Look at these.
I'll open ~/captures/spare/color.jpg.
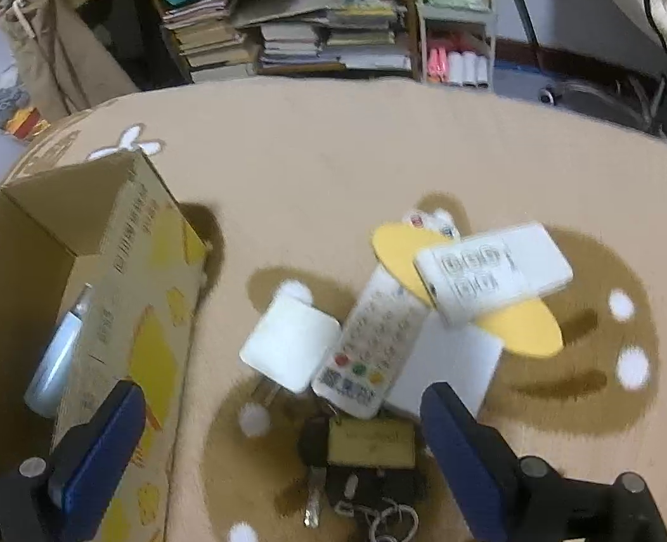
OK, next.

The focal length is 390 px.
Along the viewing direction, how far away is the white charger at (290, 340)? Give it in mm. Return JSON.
{"estimate_mm": 227}
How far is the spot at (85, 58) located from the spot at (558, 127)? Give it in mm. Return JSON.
{"estimate_mm": 1156}
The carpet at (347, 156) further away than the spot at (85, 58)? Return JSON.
{"estimate": false}
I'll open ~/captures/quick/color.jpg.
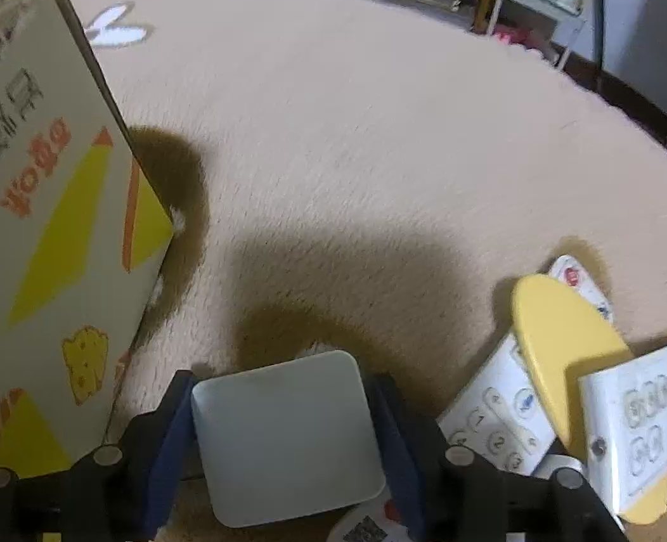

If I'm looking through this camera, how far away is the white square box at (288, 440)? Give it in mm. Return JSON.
{"estimate_mm": 99}
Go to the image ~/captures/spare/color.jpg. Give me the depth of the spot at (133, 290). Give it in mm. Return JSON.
{"estimate_mm": 184}
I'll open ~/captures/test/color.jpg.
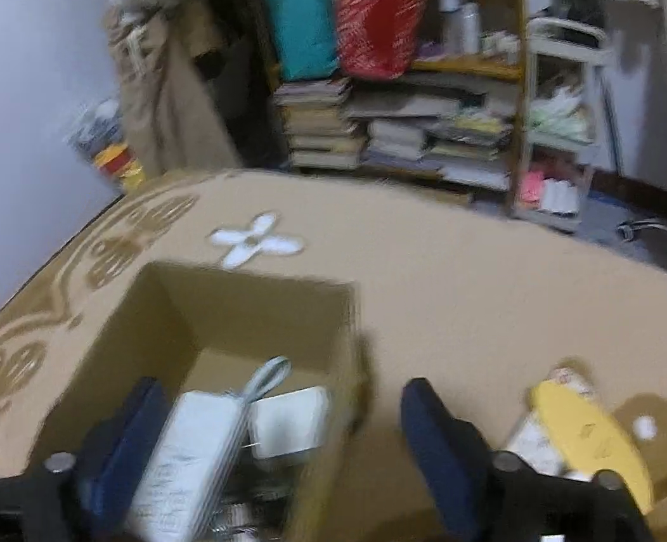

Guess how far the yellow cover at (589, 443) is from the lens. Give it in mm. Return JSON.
{"estimate_mm": 210}
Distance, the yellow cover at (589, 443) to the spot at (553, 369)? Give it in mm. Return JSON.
{"estimate_mm": 73}
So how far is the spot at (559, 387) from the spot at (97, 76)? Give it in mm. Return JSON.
{"estimate_mm": 1398}
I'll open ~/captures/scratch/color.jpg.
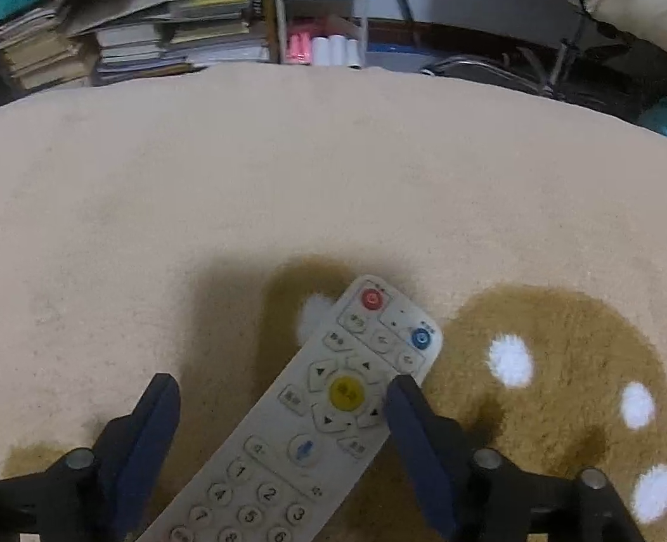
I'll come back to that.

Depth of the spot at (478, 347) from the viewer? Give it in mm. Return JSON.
{"estimate_mm": 144}
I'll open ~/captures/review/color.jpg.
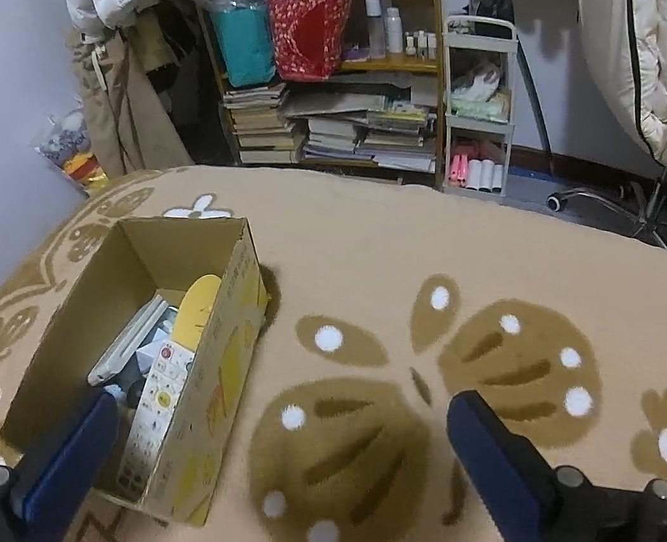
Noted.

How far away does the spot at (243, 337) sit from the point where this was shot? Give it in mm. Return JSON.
{"estimate_mm": 323}
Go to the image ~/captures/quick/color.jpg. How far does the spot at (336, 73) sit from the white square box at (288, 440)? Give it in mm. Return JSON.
{"estimate_mm": 181}
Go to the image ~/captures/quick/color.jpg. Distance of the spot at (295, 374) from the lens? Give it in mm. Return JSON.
{"estimate_mm": 106}
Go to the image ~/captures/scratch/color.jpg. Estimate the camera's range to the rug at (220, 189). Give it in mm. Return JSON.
{"estimate_mm": 177}
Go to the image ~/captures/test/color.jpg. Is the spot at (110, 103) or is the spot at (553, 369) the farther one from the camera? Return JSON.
{"estimate": "spot at (110, 103)"}
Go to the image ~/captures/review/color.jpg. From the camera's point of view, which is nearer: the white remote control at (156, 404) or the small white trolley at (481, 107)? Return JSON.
{"estimate": "white remote control"}
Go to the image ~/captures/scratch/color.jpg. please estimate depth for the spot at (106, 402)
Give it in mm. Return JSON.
{"estimate_mm": 123}
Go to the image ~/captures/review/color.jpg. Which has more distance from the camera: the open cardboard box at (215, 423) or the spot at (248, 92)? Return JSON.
{"estimate": "spot at (248, 92)"}
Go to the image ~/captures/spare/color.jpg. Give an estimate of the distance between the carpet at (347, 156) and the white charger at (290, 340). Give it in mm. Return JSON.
{"estimate_mm": 174}
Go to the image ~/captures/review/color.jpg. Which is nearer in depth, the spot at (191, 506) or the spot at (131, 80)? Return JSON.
{"estimate": "spot at (191, 506)"}
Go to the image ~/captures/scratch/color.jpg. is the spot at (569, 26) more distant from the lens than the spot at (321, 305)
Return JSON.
{"estimate": true}
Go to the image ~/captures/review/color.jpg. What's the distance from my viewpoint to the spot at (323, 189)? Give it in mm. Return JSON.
{"estimate_mm": 541}
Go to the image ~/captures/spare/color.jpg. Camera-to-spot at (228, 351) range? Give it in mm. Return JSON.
{"estimate_mm": 248}
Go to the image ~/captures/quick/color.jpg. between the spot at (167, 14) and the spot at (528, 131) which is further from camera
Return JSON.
{"estimate": "spot at (167, 14)"}
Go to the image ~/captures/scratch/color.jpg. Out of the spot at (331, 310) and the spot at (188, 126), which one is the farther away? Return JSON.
{"estimate": "spot at (188, 126)"}
